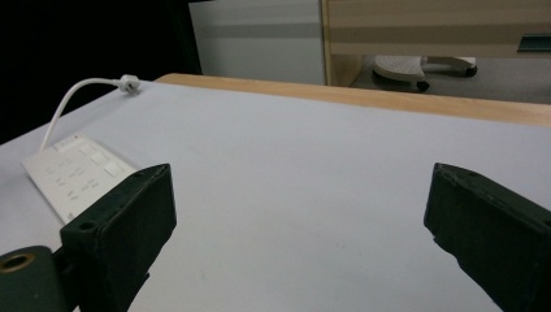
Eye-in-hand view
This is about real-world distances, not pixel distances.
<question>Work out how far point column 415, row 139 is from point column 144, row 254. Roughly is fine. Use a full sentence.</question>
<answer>A straight line from point column 415, row 139 to point column 144, row 254 would be 0.3 m long.</answer>
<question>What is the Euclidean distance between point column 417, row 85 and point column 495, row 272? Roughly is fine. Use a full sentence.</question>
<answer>The straight-line distance between point column 417, row 85 and point column 495, row 272 is 1.9 m.</answer>
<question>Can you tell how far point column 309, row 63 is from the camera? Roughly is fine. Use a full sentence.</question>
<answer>Point column 309, row 63 is at a depth of 1.5 m.</answer>
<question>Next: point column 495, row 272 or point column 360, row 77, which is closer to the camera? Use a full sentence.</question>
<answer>Checking point column 495, row 272 against point column 360, row 77, the one with less depth is point column 495, row 272.</answer>
